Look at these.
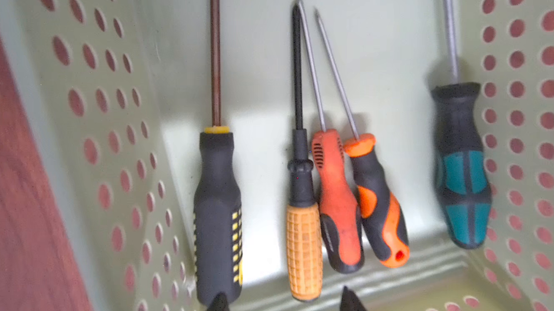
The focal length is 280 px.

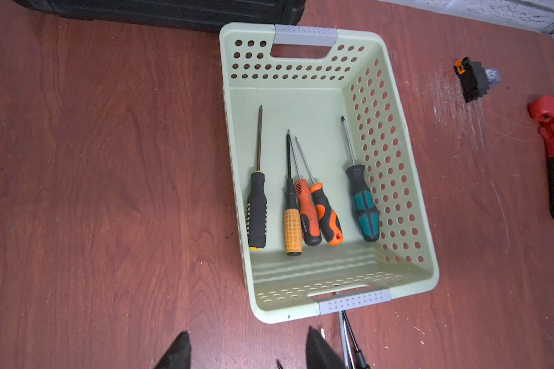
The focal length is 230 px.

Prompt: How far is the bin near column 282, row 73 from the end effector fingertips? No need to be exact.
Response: 13 inches

